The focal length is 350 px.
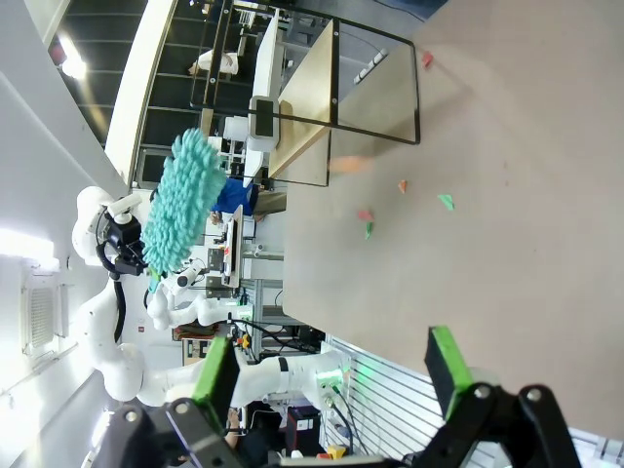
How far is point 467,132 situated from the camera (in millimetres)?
429

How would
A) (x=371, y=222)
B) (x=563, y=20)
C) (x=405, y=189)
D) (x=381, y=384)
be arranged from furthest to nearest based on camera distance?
(x=381, y=384)
(x=371, y=222)
(x=405, y=189)
(x=563, y=20)

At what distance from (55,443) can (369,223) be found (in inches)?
140.09

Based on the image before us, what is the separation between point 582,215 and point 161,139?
18.077 ft

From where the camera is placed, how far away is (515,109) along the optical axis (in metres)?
0.348

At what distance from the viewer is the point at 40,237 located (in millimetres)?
2344

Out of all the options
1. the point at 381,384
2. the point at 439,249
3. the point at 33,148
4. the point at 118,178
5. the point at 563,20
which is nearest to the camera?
the point at 563,20

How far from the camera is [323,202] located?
94.0 cm

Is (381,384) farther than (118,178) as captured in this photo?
No

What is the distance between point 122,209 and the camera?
2.231ft

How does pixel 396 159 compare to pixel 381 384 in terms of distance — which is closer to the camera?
pixel 396 159

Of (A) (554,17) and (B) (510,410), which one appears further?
(A) (554,17)

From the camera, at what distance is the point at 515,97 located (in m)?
0.346

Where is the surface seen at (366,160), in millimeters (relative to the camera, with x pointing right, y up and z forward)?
(111, 171, 716)

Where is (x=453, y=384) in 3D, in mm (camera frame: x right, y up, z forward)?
(44, -45, 98)

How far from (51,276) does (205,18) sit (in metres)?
4.533

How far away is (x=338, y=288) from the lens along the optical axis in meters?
0.809

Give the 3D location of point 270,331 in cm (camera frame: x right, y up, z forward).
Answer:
(-34.6, -72.6, 277.6)

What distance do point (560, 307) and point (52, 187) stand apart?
345.1cm

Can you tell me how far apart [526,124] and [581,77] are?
0.093 metres

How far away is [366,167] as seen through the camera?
0.714m

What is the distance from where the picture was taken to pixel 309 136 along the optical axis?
0.577 m

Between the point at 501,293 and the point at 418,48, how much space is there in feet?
1.431
